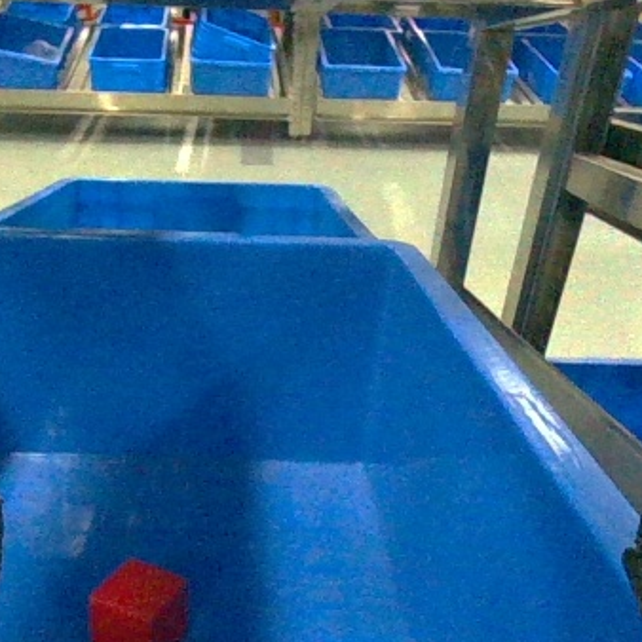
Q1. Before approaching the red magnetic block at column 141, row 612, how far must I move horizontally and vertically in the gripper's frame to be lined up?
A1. 6.5 cm to the left and 22.5 cm down.

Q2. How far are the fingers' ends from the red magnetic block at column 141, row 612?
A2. Around 29.0 cm.

